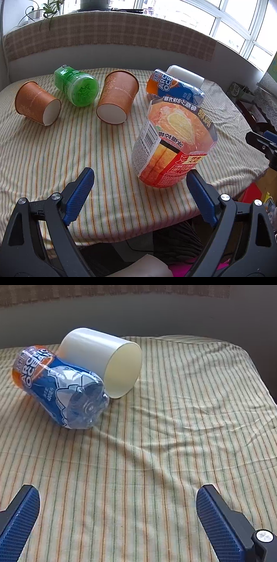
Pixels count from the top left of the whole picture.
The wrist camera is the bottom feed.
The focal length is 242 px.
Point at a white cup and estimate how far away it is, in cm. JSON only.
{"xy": [106, 362], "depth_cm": 25.4}
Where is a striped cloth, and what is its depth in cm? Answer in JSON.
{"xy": [181, 436], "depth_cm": 25.2}
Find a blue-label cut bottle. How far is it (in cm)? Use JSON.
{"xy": [60, 390], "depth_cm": 22.6}
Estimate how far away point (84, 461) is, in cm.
23.8
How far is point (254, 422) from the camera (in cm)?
26.8
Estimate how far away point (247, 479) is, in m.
0.213
